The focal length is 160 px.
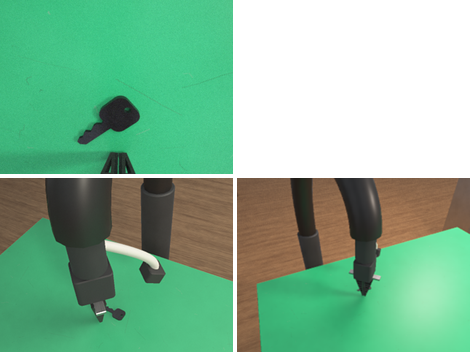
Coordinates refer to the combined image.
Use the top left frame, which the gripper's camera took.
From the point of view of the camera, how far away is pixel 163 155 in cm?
11.2

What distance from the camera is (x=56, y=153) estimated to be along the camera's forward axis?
114 millimetres

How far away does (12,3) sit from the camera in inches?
2.90

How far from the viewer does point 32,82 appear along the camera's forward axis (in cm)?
9.1

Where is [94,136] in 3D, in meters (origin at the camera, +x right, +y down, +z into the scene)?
(-0.015, 0.032, 0.103)

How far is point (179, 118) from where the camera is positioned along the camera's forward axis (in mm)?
98

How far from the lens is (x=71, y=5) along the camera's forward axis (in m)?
0.07

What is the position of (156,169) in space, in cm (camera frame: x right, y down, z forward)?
(3.0, 6.1, 11.8)

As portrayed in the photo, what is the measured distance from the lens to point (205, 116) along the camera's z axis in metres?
0.10

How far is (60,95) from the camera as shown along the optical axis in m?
0.09

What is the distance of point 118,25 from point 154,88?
1.56 inches

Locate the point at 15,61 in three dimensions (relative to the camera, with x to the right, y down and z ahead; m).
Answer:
(-0.055, -0.014, 0.085)

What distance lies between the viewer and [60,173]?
12.3cm
